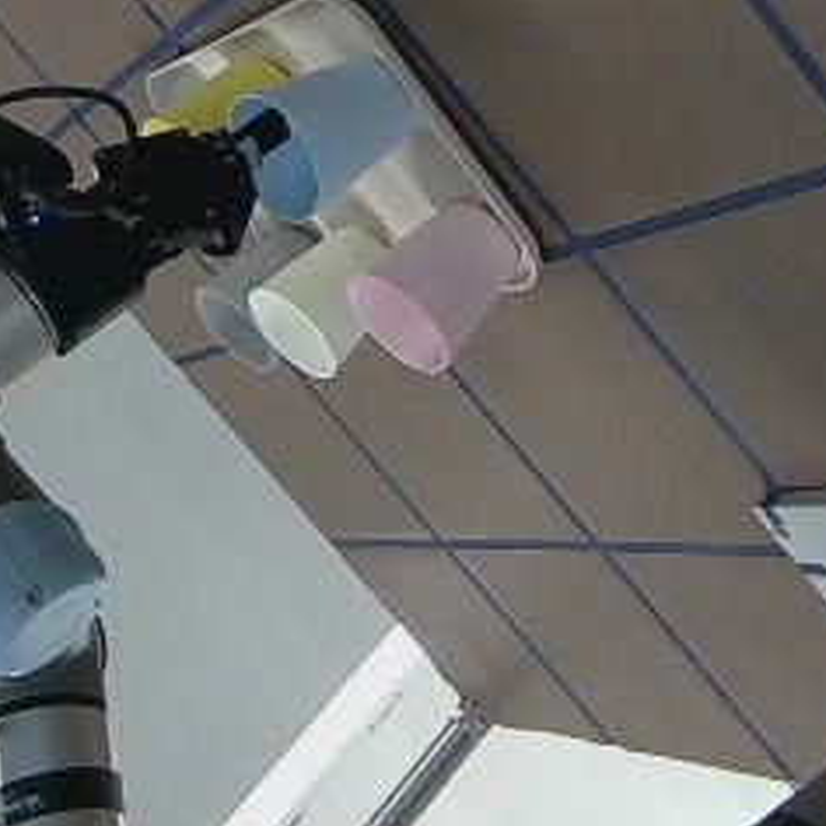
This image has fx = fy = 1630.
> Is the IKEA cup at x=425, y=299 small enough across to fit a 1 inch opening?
Nope
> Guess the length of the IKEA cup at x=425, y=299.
3.8 inches
